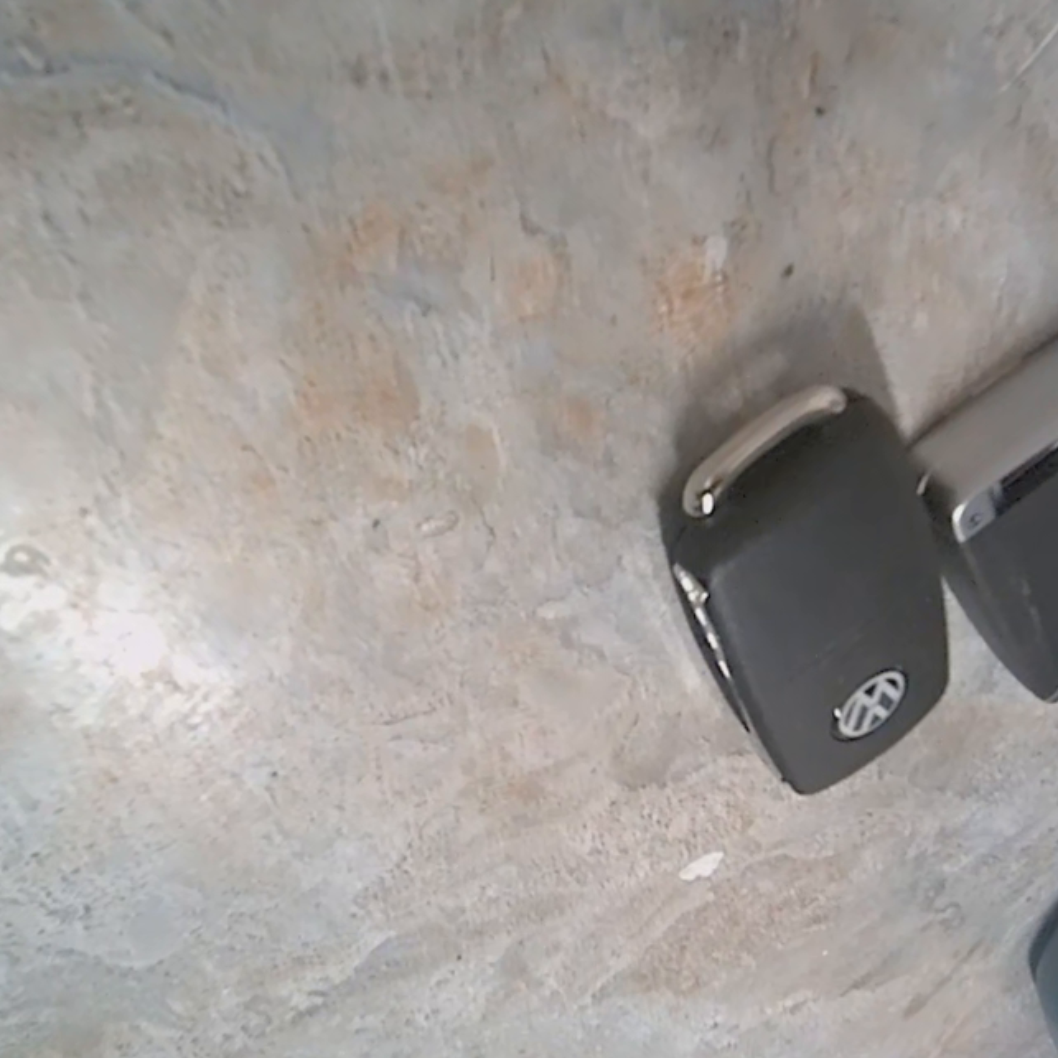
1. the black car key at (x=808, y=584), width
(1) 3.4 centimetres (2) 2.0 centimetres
(1) 3.4 centimetres
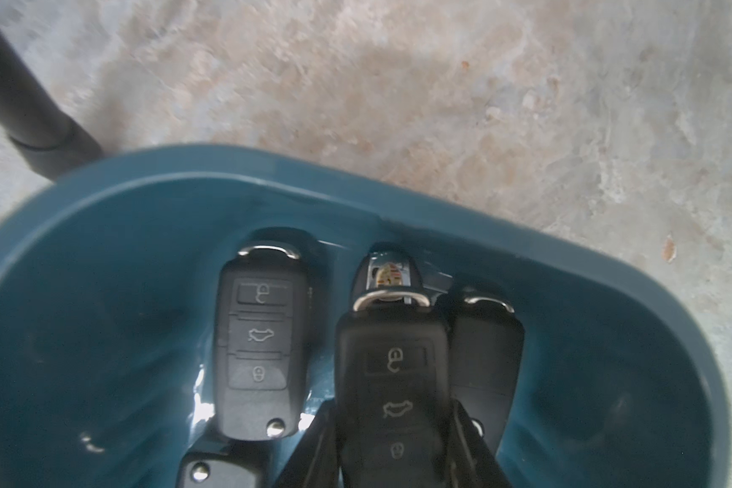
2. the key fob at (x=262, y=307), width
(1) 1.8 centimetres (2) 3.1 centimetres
(2) 3.1 centimetres
